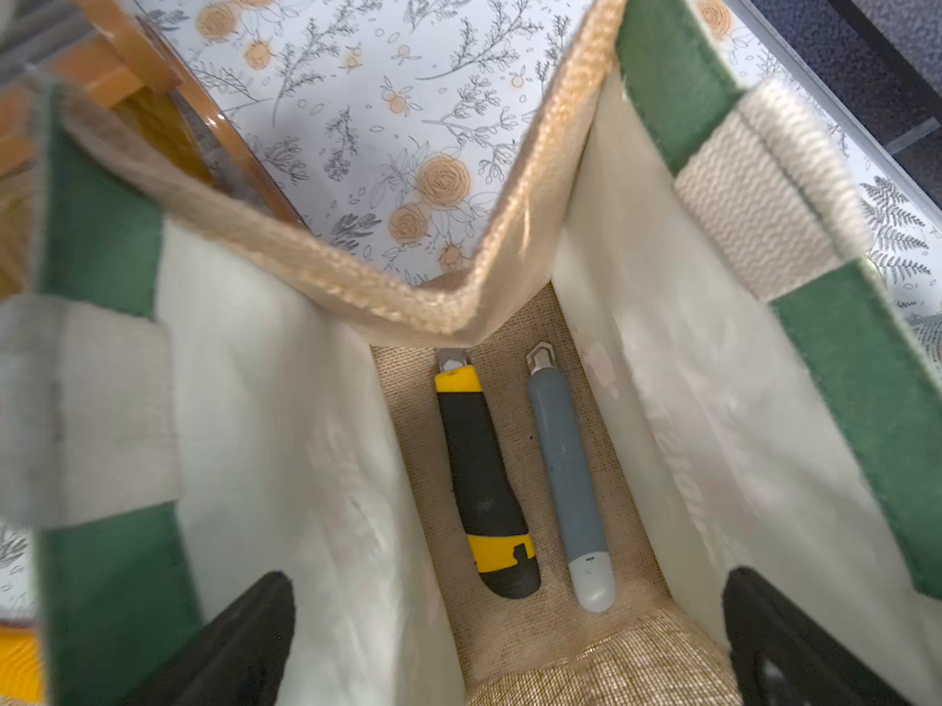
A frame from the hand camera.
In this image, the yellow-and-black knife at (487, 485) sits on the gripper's left.
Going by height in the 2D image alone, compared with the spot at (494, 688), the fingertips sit higher.
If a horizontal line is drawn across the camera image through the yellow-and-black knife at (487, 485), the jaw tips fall below it.
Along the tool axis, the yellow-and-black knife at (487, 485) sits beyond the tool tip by 16.0 centimetres.
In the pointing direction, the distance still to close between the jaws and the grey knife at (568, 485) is 16.7 centimetres.
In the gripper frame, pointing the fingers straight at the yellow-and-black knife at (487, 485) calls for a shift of 1.0 centimetres to the left and 12.7 centimetres down.
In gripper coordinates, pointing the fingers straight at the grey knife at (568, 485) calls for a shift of 4.5 centimetres to the right and 13.3 centimetres down.
